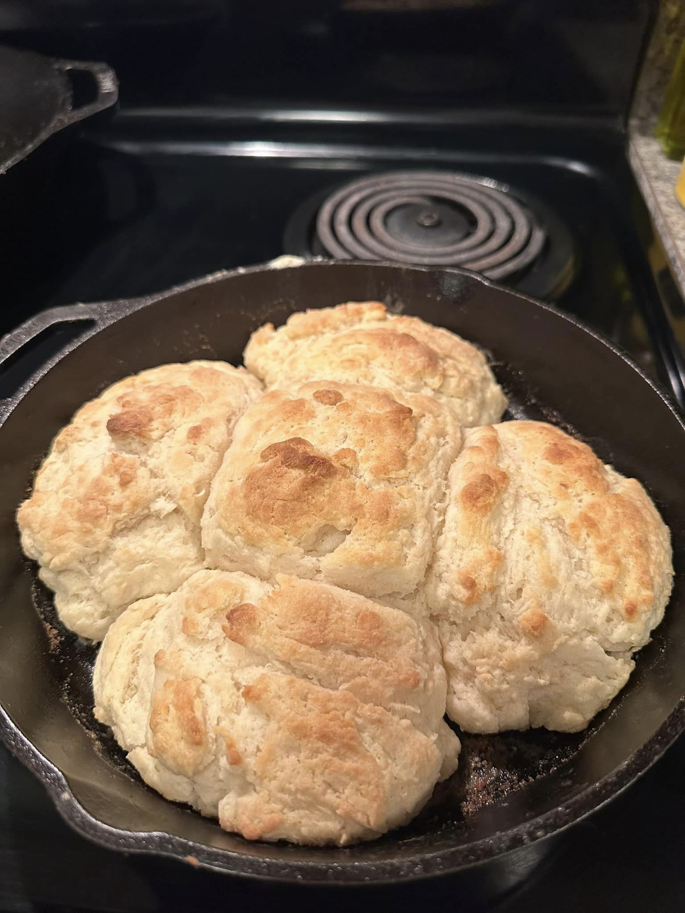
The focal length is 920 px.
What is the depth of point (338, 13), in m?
0.625
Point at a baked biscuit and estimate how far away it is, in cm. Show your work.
Pixel: (279, 705)
Edge pixels: (99, 661), (458, 751)
Apparent span = sqrt((458 - 99)**2 + (751 - 661)**2) = 370 px
Actual span ~ 14.3 cm
Distance = focal length * actual span / apparent span = 920 * 14.3 / 370 = 35.6 cm
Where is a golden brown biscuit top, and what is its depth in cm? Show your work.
Pixel: (378, 356)
Edge pixels: (254, 334), (495, 382)
Apparent span = sqrt((495 - 254)**2 + (382 - 334)**2) = 246 px
Actual span ~ 12.1 cm
Distance = focal length * actual span / apparent span = 920 * 12.1 / 246 = 45.3 cm
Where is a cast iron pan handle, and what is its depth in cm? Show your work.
Pixel: (101, 85)
Edge pixels: (89, 116), (90, 63)
Apparent span = sqrt((90 - 89)**2 + (116 - 63)**2) = 53 px
Actual span ~ 3.3 cm
Distance = focal length * actual span / apparent span = 920 * 3.3 / 53 = 57.3 cm
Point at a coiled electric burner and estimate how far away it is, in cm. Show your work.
Pixel: (439, 228)
Edge pixels: (296, 212), (573, 248)
Apparent span = sqrt((573 - 296)**2 + (248 - 212)**2) = 279 px
Actual span ~ 17.9 cm
Distance = focal length * actual span / apparent span = 920 * 17.9 / 279 = 59.0 cm
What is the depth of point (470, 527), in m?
0.383
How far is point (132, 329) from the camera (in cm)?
47.7
